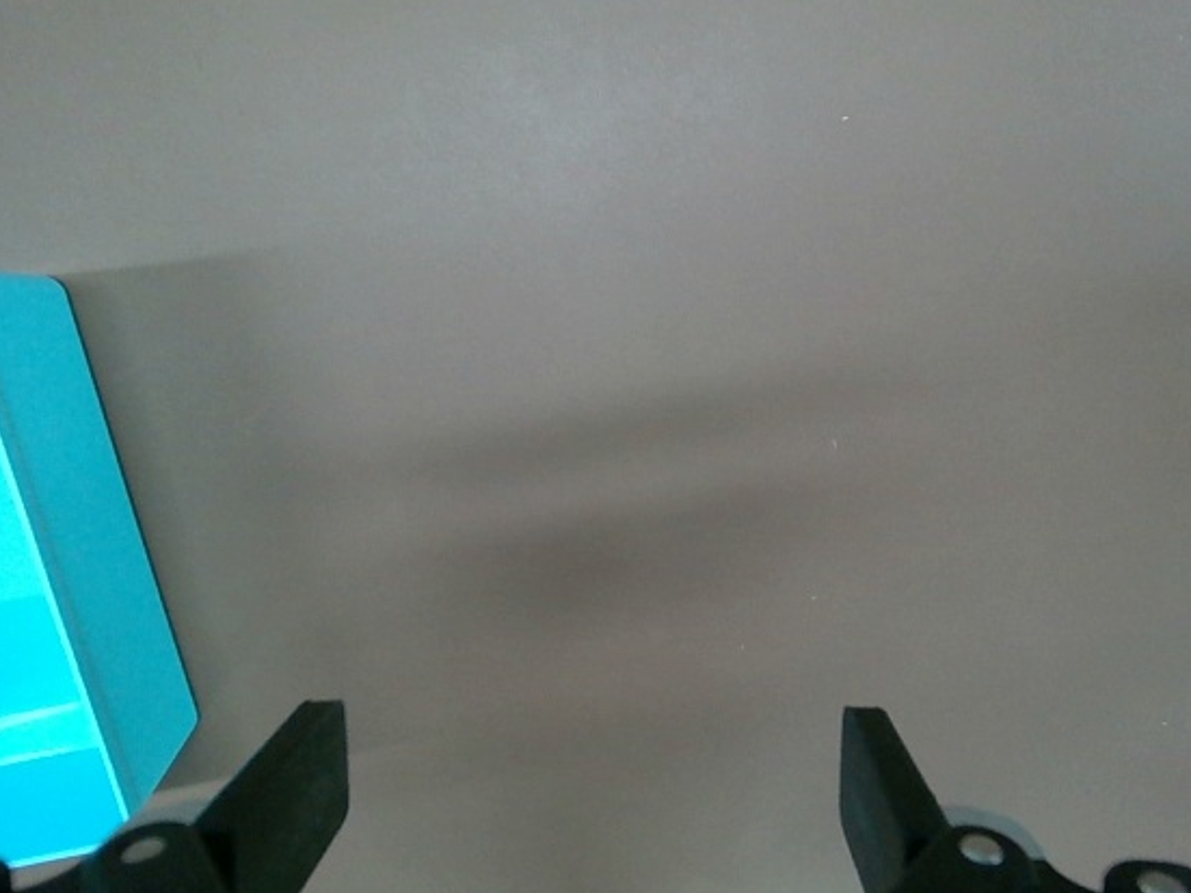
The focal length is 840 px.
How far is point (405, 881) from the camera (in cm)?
58.8
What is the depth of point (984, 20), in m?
0.494
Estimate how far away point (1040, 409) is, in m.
0.545
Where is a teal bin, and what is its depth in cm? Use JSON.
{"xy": [74, 654], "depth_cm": 43.2}
